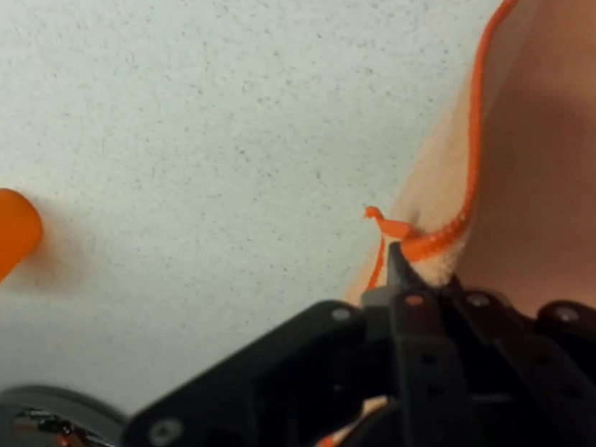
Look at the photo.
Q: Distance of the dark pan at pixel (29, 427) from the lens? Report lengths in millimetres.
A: 516 millimetres.
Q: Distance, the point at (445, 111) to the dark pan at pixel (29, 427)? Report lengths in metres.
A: 0.482 metres.
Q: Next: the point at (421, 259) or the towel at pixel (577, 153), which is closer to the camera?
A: The point at (421, 259).
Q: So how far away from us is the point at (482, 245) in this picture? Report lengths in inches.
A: 11.9 inches.
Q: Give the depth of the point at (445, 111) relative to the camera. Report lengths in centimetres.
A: 28.1 centimetres.
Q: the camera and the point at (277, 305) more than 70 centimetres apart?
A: No.
